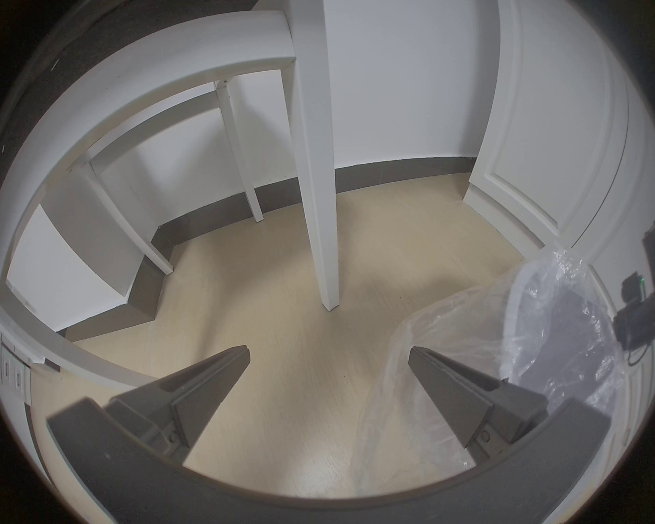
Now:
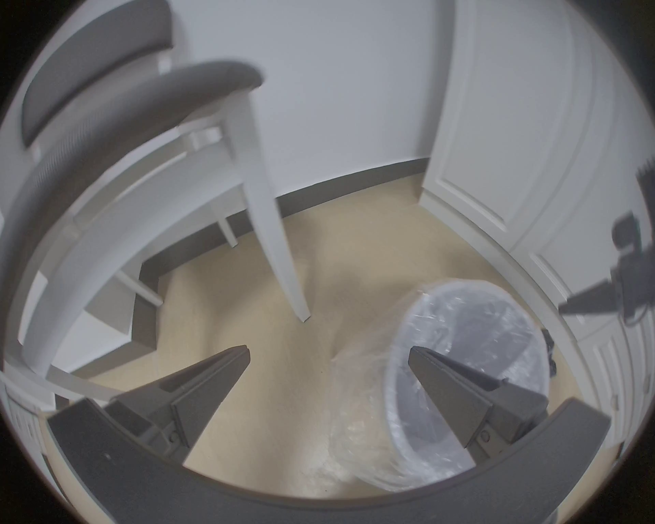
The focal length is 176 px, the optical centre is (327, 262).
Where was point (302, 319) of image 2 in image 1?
[327, 307]
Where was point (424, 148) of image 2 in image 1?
[469, 147]
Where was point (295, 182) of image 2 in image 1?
[334, 160]
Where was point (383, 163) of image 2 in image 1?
[427, 155]
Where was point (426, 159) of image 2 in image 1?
[471, 158]
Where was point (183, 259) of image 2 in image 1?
[203, 230]
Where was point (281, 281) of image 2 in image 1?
[315, 242]
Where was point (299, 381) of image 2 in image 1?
[314, 382]
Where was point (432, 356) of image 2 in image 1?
on the gripper
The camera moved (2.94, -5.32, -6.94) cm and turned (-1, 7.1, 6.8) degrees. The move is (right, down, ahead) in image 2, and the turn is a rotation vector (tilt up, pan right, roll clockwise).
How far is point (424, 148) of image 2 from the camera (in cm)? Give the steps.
Same point in image 1: (469, 147)
Lens distortion: too large to triangulate
Depth by eye: about 75.0 cm
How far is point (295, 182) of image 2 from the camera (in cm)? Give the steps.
Same point in image 1: (334, 160)
Lens distortion: too large to triangulate
Depth by eye: about 58.1 cm
